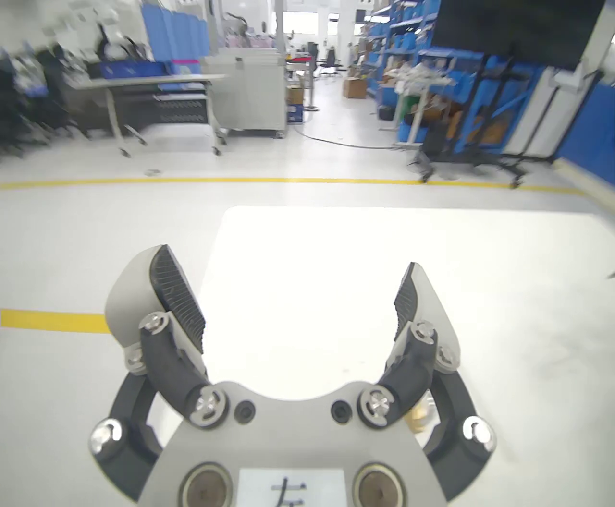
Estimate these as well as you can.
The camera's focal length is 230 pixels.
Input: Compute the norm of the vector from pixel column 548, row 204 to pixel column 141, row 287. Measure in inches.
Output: 118.8
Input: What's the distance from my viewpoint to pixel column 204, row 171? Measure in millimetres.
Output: 2151
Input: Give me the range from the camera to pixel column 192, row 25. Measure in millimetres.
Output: 3357
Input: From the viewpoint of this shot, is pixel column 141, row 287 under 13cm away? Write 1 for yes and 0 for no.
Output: 1
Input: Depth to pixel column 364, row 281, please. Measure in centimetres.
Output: 37.1
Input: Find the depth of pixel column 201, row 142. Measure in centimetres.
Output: 265.4
